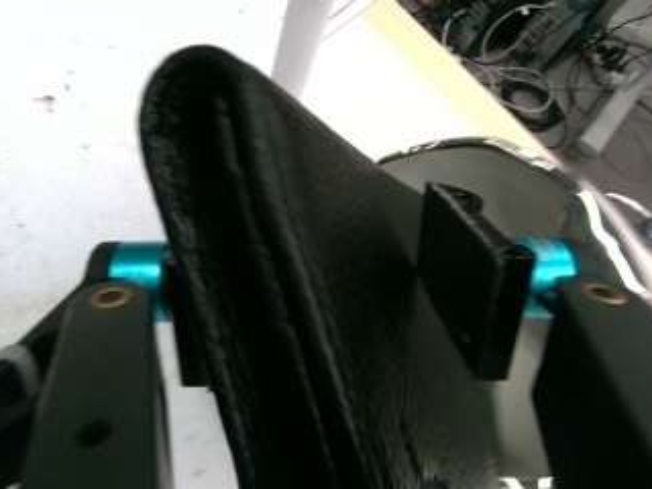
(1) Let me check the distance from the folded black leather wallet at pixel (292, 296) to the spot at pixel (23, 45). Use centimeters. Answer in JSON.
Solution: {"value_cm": 29.8}
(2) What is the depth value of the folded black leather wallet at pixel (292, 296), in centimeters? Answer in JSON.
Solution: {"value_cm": 6.7}
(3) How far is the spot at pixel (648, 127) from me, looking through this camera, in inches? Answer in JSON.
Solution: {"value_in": 63.8}
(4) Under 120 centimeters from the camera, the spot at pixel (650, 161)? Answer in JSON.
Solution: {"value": false}
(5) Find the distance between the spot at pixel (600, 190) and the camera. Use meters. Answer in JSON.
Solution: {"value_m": 1.395}
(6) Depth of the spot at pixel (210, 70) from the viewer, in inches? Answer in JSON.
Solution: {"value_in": 2.6}
